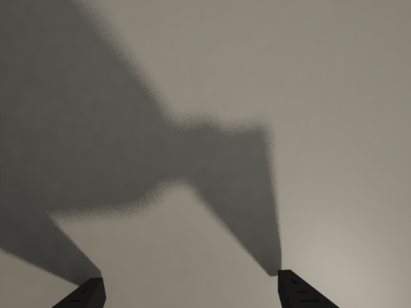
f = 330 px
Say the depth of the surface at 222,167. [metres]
0.116 metres

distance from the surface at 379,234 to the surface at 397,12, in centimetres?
7.9 centimetres

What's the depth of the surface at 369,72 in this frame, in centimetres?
10.7 centimetres

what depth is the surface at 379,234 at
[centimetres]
12.6 centimetres

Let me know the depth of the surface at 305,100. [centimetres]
10.9 centimetres

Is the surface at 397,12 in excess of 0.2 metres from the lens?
no

